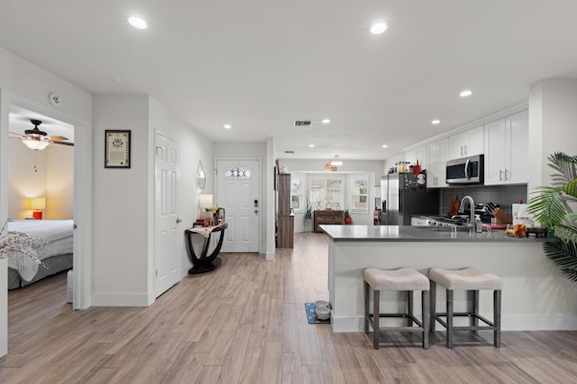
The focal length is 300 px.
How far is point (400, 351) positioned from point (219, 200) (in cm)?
473

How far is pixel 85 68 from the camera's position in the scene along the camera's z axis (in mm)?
2706

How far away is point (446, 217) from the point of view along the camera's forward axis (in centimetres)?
529

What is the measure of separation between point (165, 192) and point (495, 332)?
12.7 feet

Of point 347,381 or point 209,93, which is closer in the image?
point 347,381

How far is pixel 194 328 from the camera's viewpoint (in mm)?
2877

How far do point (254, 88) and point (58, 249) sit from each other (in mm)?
4046

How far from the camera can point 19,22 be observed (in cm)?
199

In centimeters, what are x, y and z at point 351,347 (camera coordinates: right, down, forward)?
(54, 134, 254)

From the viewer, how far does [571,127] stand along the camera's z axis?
9.53 feet

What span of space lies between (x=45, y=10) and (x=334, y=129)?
3.89 metres

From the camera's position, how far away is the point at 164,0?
1.74 metres

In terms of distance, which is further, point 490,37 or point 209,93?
point 209,93

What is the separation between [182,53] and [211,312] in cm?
259

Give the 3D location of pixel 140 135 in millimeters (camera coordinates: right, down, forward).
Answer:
(-1721, -659, 3446)

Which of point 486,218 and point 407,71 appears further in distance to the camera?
point 486,218

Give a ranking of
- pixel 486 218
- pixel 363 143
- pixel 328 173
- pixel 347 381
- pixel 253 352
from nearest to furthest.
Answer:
pixel 347 381, pixel 253 352, pixel 486 218, pixel 363 143, pixel 328 173

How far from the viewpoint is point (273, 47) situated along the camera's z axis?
228 centimetres

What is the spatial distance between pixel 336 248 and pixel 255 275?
2230 mm

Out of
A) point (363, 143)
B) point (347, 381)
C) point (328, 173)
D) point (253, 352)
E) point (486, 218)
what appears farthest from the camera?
point (328, 173)

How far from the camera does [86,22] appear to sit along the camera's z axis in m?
1.97

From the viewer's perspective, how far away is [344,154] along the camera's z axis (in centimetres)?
803

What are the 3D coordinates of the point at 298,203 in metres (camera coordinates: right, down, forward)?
(0.33, 0.42, 10.23)
